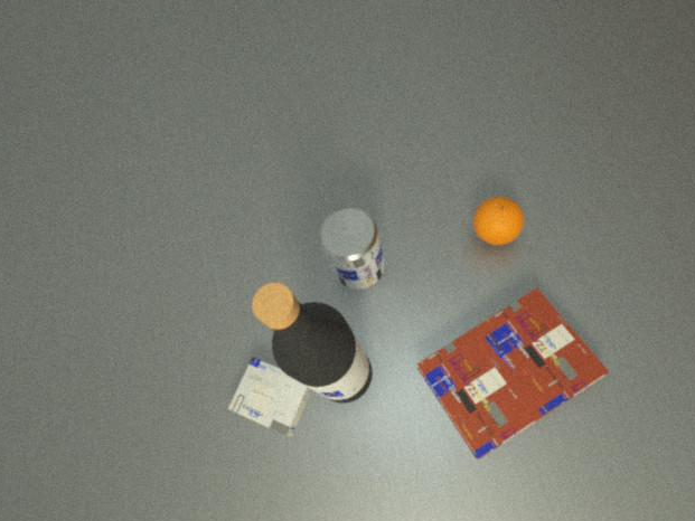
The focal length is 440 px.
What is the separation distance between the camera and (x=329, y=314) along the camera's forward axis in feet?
1.313

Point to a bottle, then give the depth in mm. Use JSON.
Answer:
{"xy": [313, 344], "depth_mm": 371}

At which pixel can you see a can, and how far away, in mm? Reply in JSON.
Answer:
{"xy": [353, 247], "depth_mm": 534}

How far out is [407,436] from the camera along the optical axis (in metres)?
0.542

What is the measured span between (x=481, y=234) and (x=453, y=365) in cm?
18.0

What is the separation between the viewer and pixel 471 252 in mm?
624

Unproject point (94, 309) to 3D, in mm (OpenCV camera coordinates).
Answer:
(-390, 75, 686)

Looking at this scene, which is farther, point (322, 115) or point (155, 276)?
point (322, 115)

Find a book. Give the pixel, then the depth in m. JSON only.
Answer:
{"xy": [509, 371], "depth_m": 0.521}

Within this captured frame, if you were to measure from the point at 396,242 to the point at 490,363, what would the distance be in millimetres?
217

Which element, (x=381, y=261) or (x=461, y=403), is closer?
(x=461, y=403)

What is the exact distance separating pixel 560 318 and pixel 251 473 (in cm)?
42.7

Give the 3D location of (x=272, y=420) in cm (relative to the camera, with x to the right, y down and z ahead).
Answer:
(-9.3, 19.9, 54.9)

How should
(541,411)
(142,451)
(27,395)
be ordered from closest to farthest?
(541,411) < (142,451) < (27,395)

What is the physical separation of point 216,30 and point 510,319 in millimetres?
800

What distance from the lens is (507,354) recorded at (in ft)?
1.736

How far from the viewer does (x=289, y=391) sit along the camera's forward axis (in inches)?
22.03

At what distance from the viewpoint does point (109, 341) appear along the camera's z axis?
66.0 centimetres

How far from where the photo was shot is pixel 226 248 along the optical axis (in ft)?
2.268

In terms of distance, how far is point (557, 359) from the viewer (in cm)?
51.8

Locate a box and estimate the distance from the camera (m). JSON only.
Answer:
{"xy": [270, 397], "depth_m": 0.561}
